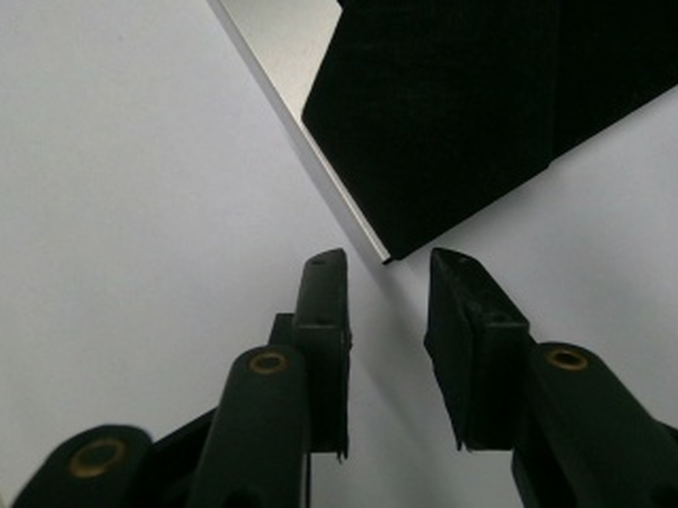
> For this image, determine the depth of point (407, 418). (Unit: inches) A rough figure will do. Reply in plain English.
It's 5 inches away.
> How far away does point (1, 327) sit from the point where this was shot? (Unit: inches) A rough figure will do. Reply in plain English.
Depth: 5 inches.
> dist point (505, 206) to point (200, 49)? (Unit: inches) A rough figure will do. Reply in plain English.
It's about 4 inches.
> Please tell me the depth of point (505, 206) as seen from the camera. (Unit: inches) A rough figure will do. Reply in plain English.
Close to 5 inches.
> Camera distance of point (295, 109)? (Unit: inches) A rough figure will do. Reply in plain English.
Roughly 5 inches.
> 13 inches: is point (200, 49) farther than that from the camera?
no
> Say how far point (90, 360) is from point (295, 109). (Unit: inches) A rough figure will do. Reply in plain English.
About 4 inches apart.
